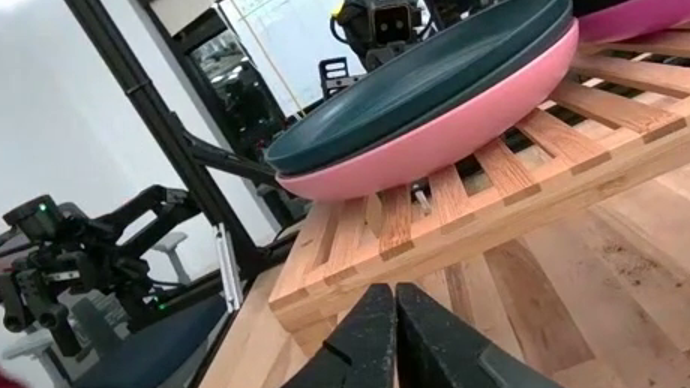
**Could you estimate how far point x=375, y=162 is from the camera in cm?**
23.5

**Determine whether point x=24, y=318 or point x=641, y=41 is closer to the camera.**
point x=641, y=41

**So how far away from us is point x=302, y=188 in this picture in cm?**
27.0

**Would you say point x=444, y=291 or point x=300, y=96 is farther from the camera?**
point x=300, y=96

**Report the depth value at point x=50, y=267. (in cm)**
78.0

